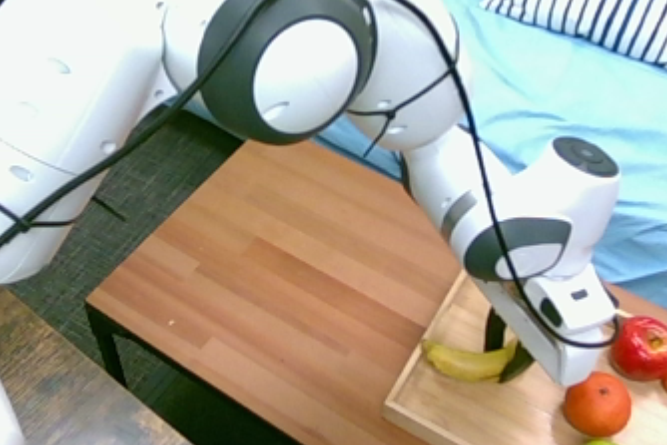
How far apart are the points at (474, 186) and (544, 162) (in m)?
0.07
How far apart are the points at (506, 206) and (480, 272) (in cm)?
6.9
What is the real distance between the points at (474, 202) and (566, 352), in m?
0.21
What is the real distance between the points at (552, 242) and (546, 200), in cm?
4.0
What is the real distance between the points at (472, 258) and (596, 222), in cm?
13.4
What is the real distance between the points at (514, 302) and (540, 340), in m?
0.05
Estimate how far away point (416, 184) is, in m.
0.84
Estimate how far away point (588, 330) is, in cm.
84.7
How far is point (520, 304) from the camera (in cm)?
91.9
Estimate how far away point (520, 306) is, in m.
0.92
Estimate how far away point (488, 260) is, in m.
0.77
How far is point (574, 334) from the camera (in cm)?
84.1
